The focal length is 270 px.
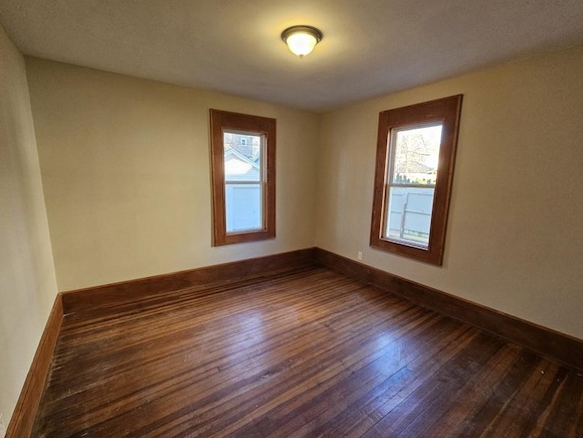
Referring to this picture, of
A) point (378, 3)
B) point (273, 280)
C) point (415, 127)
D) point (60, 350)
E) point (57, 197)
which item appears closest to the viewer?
point (378, 3)

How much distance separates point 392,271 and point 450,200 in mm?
1154

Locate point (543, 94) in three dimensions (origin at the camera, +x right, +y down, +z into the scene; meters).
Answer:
(2.06, -1.01, 2.22)

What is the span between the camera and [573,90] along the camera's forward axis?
6.83 feet

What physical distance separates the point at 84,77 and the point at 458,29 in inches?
128

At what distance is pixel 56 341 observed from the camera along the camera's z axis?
2366mm

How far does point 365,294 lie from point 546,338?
1.72m

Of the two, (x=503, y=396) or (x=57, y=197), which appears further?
(x=57, y=197)

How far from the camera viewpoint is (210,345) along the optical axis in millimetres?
2343

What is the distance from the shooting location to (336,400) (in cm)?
176

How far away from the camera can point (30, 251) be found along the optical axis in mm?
2047

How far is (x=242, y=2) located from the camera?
1.67 m

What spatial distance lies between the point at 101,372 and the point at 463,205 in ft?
11.6

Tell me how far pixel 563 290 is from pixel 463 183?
3.95ft

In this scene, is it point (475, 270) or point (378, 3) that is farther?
point (475, 270)

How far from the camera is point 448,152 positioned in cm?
283

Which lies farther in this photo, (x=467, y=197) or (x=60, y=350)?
(x=467, y=197)

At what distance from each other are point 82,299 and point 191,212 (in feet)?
4.74

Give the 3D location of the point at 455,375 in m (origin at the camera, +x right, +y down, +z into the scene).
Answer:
(1.25, 1.19, 2.00)

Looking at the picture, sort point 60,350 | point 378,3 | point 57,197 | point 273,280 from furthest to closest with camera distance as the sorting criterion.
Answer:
point 273,280, point 57,197, point 60,350, point 378,3

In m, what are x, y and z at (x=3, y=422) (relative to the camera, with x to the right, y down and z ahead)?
(-1.36, 0.96, 1.27)

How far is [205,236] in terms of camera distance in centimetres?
360

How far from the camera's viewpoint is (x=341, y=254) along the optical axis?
4.27m
